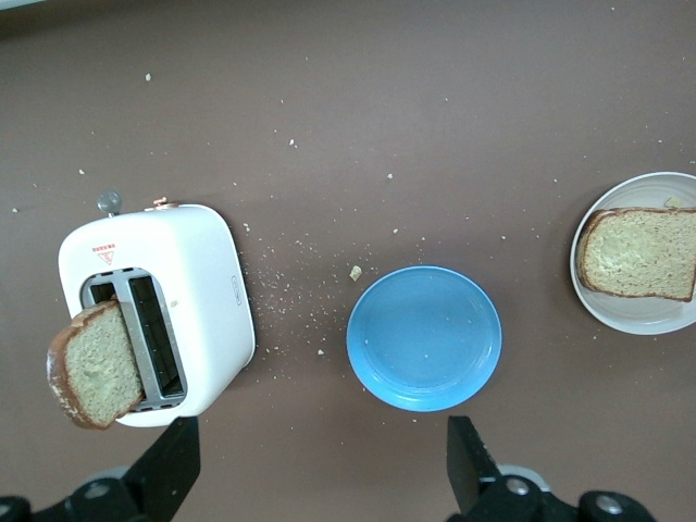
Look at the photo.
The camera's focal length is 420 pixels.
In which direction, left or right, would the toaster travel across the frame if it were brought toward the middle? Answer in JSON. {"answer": "right"}
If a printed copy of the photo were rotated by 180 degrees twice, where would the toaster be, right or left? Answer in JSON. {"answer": "left"}
